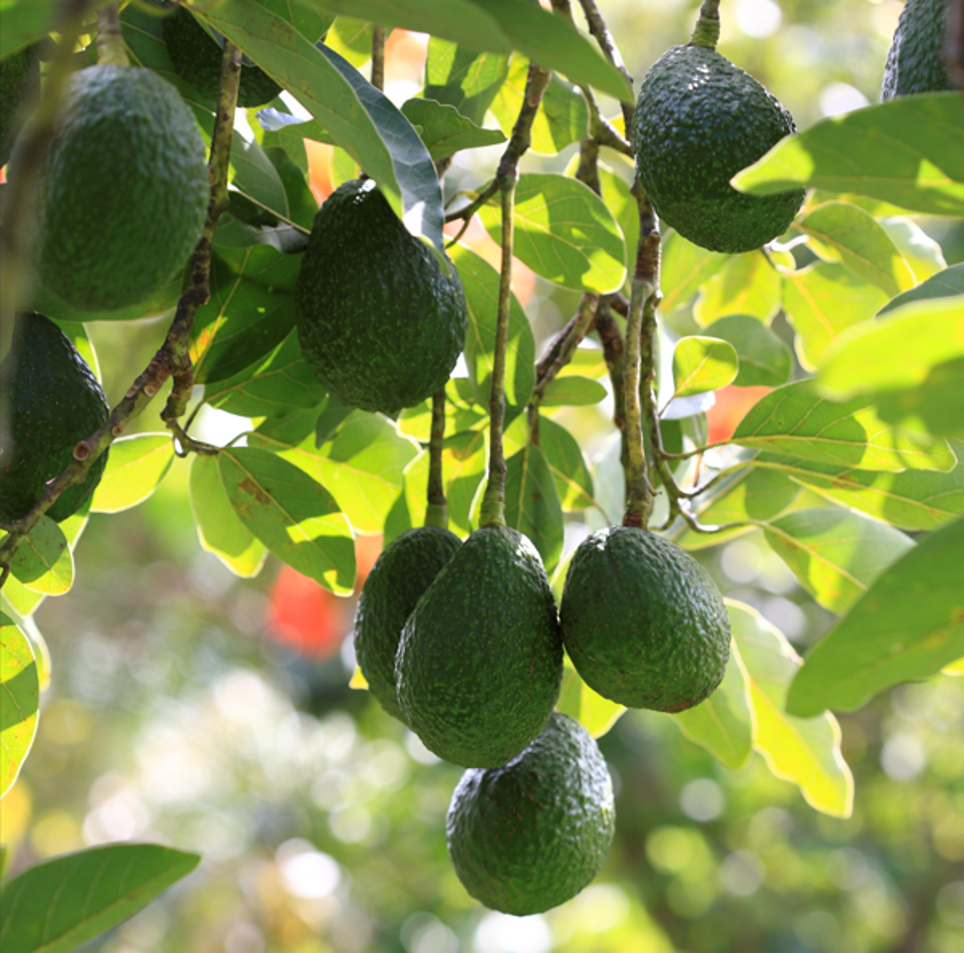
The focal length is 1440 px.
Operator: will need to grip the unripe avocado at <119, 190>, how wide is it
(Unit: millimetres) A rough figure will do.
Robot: Around 67 mm
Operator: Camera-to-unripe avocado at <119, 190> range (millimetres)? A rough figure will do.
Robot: Around 574 mm
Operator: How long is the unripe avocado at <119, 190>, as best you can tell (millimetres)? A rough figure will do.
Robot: Around 98 mm
